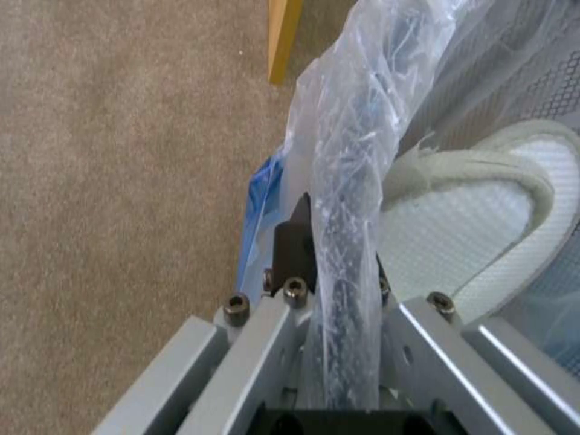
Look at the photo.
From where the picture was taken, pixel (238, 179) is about 47.2 cm away.
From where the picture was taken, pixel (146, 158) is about 44.3 cm away.
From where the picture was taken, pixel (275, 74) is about 54.1 cm away.
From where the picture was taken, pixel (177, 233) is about 42.0 cm away.
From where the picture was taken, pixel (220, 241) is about 43.2 cm away.
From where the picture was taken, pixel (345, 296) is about 9.6 cm away.
